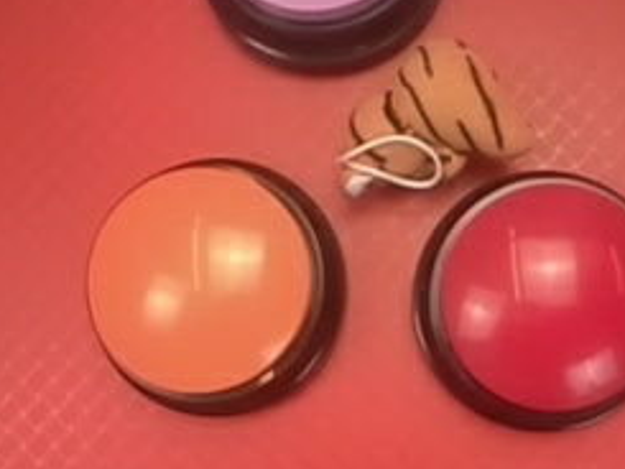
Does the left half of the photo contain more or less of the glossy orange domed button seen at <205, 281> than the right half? More.
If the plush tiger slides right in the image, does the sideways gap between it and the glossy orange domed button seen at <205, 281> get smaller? No.
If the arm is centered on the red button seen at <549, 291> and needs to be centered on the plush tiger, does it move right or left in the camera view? Left.
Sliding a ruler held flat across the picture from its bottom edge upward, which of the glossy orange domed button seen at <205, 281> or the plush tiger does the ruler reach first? The glossy orange domed button.
